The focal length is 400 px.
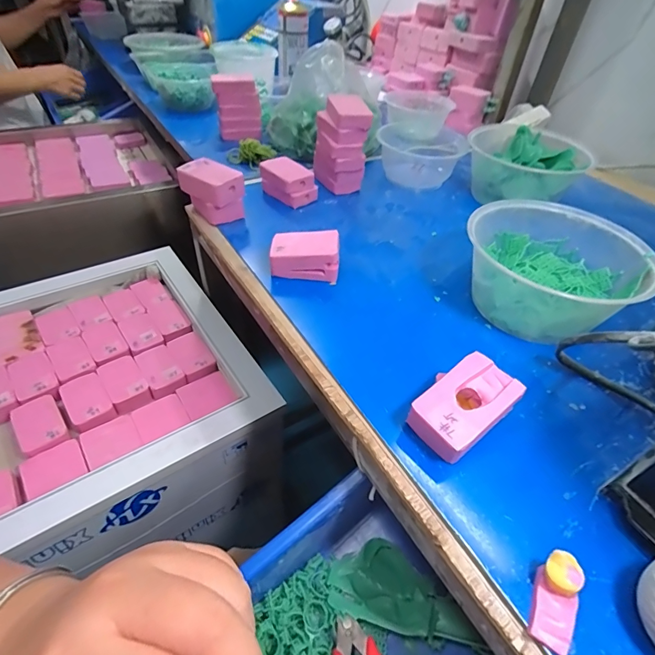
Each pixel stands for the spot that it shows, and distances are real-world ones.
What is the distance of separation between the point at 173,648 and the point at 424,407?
0.201 metres

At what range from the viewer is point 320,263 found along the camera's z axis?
0.411 m

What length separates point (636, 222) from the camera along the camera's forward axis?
560 millimetres

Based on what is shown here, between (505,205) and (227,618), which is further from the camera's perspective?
(505,205)

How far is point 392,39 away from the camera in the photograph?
921mm

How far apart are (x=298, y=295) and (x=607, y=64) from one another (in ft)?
2.308

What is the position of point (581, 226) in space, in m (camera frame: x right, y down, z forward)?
(0.266, -0.106, 0.420)

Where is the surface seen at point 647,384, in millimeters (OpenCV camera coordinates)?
(282, 50, 352)

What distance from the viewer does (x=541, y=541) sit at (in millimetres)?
252

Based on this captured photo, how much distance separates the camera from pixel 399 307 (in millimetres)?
412

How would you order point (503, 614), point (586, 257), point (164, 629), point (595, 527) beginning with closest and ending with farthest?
point (164, 629) < point (503, 614) < point (595, 527) < point (586, 257)

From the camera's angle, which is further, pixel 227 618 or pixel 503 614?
pixel 503 614

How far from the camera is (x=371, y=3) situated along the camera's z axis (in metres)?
1.054

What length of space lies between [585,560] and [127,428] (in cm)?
46.9

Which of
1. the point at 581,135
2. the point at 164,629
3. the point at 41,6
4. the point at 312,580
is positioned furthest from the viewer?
the point at 41,6

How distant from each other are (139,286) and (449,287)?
503mm

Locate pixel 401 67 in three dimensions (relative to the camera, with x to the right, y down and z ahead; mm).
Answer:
(172, -601, 927)

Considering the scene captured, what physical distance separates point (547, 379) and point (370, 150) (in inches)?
19.28

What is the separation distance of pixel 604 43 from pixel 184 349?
2.778 feet

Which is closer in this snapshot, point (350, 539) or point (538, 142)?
point (350, 539)

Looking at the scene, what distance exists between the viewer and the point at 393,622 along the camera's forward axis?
0.323m

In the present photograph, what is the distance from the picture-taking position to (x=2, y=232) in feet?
2.257

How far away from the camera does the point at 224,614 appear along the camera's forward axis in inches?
5.56
